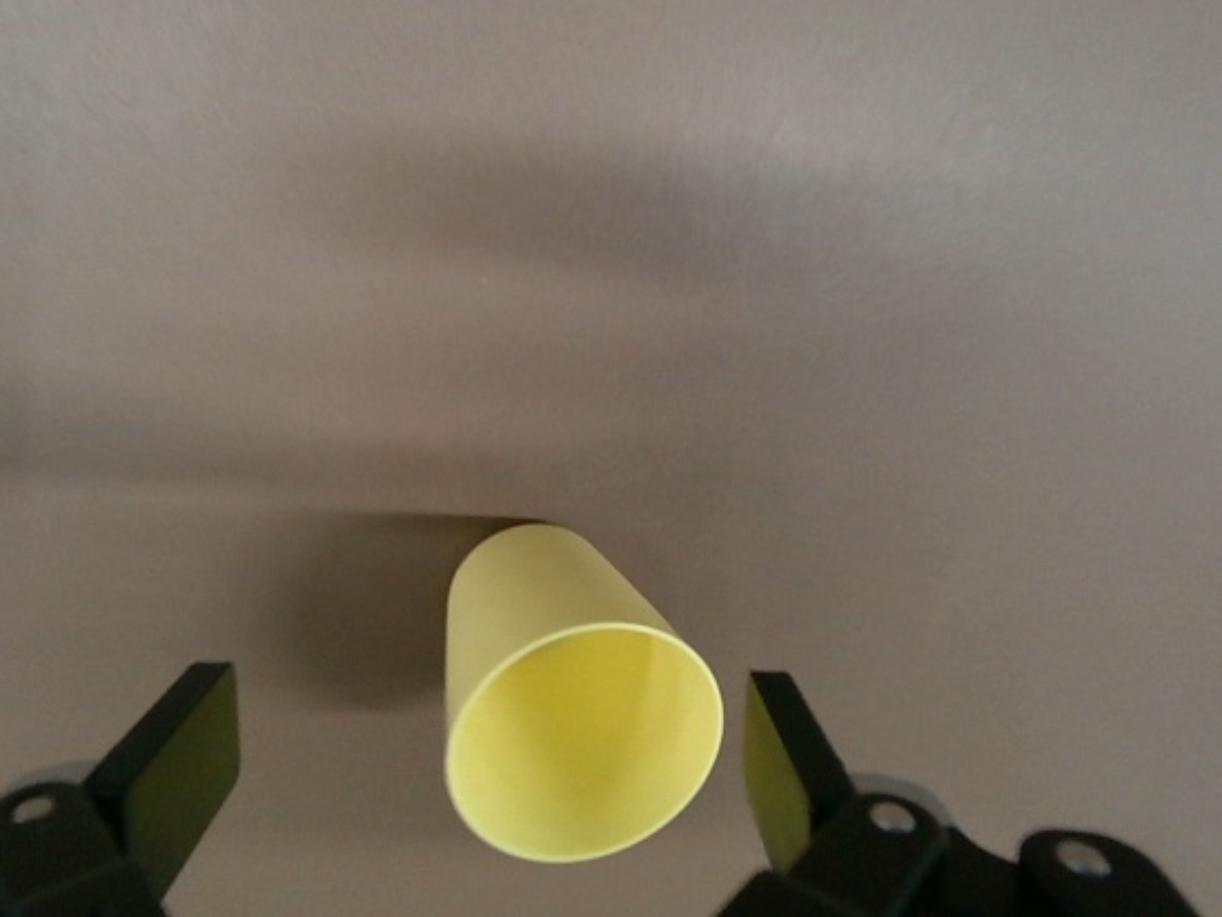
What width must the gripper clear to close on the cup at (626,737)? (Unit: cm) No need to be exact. 7 centimeters
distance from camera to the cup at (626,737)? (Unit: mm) 272 millimeters
